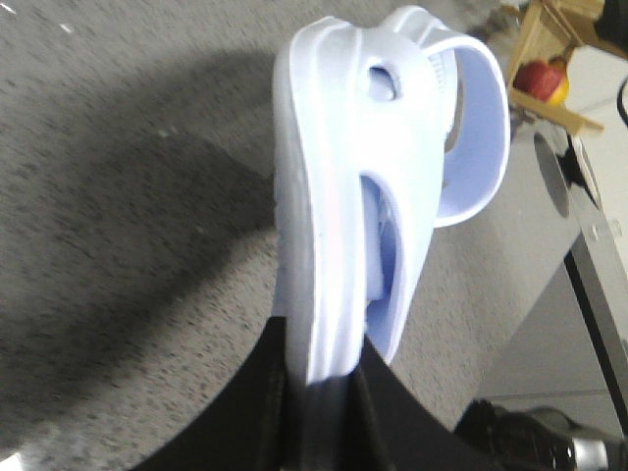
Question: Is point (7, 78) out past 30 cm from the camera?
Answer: no

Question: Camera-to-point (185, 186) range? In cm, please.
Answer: 25.8 cm

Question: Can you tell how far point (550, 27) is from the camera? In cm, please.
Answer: 88.7 cm

